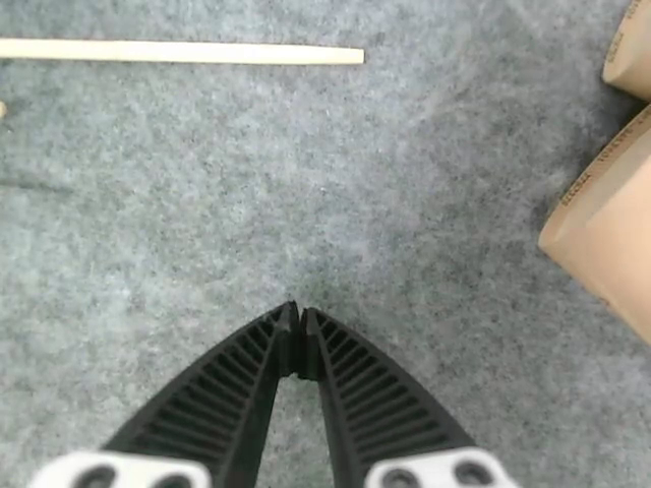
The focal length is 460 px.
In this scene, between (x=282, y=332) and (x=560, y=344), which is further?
(x=560, y=344)

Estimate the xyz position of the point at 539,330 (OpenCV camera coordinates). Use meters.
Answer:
(0.062, 0.026, 0.140)

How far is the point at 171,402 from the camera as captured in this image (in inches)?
3.54

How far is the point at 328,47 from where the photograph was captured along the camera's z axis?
0.487ft

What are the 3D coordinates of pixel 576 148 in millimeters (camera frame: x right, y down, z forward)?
(76, -30, 146)

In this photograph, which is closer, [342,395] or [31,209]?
[342,395]

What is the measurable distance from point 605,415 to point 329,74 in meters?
0.14

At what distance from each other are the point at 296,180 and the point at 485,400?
0.288 feet

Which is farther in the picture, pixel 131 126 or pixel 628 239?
pixel 131 126

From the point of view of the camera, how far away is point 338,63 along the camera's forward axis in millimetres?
146

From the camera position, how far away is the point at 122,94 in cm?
14.4

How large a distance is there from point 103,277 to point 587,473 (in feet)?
0.51

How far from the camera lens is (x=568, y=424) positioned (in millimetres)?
138

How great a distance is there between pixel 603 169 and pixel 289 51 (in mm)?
100

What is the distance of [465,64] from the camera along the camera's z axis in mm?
148

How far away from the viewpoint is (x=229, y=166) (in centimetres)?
14.3

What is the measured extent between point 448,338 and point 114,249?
0.10 metres

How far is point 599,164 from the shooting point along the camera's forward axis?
0.449 feet

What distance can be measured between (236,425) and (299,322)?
0.05m

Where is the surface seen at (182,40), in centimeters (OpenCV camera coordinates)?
(-4.9, -6.5, 14.7)

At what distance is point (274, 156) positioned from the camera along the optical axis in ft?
0.47
